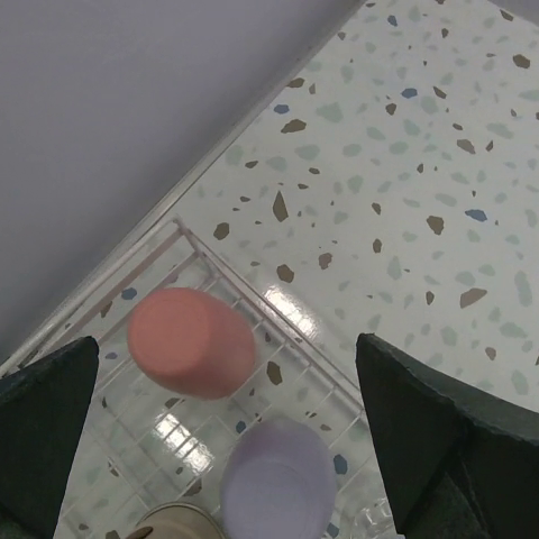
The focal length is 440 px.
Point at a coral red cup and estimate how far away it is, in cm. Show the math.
Location: (191, 343)
Endpoints: (168, 389), (214, 297)
Apparent span = sqrt((214 - 168)^2 + (389 - 297)^2) = 103 px
Real span: about 6.1 cm
Depth = focal length * real span / apparent span = 440 * 6.1 / 103 = 26.1 cm
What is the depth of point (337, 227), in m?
0.42
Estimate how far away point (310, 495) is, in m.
0.22
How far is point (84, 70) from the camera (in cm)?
30.9
